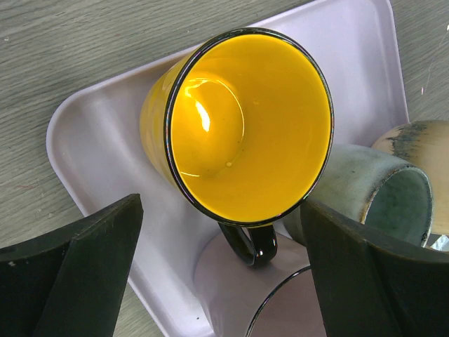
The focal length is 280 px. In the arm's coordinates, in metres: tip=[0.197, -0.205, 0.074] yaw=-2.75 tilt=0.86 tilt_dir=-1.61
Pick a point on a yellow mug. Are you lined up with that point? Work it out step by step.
Yellow mug: pixel (237, 119)
Going straight down, the gripper lands at: (220, 201)
Offset right in the picture: about 0.035 m
Offset up in the picture: about 0.047 m
Picture right, in the arm's axes = (cos(yaw), sin(yaw)) = (cos(-2.75), sin(-2.75)) = (-0.924, -0.382)
Picture up, in the arm's axes = (-sin(yaw), cos(yaw)) = (0.382, -0.924)
Move = offset right * picture right + offset up * picture up = 0.035 * (-0.924, -0.382) + 0.047 * (0.382, -0.924) = (-0.014, -0.057) m
New position = tip + move = (0.197, -0.205) + (-0.014, -0.057) = (0.183, -0.262) m
Distance to move = sqrt((-0.014)^2 + (-0.057)^2) = 0.059 m
Lined up (within 0.02 m)? 0.059 >= 0.02, so no
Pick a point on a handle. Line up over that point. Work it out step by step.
Handle: pixel (256, 249)
Going straight down, the gripper lands at: (220, 201)
Offset right in the picture: about 0.014 m
Offset up in the picture: about -0.024 m
Picture right, in the arm's axes = (cos(yaw), sin(yaw)) = (cos(-2.75), sin(-2.75)) = (-0.924, -0.382)
Picture up, in the arm's axes = (-sin(yaw), cos(yaw)) = (0.382, -0.924)
Move = offset right * picture right + offset up * picture up = 0.014 * (-0.924, -0.382) + (-0.024) * (0.382, -0.924) = (-0.022, 0.017) m
New position = tip + move = (0.197, -0.205) + (-0.022, 0.017) = (0.175, -0.188) m
Distance to move = sqrt((-0.022)^2 + 0.017^2) = 0.028 m
Lined up to begin with (within 0.02 m)? 0.028 >= 0.02, so no
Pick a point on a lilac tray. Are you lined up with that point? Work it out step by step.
Lilac tray: pixel (99, 161)
Going straight down, the gripper lands at: (220, 201)
Offset right in the picture: about -0.057 m
Offset up in the picture: about 0.019 m
Picture right, in the arm's axes = (cos(yaw), sin(yaw)) = (cos(-2.75), sin(-2.75)) = (-0.924, -0.382)
Picture up, in the arm's axes = (-sin(yaw), cos(yaw)) = (0.382, -0.924)
Move = offset right * picture right + offset up * picture up = -0.057 * (-0.924, -0.382) + 0.019 * (0.382, -0.924) = (0.060, 0.004) m
New position = tip + move = (0.197, -0.205) + (0.060, 0.004) = (0.257, -0.201) m
Distance to move = sqrt(0.060^2 + 0.004^2) = 0.060 m
Lined up (within 0.02 m)? 0.060 >= 0.02, so no
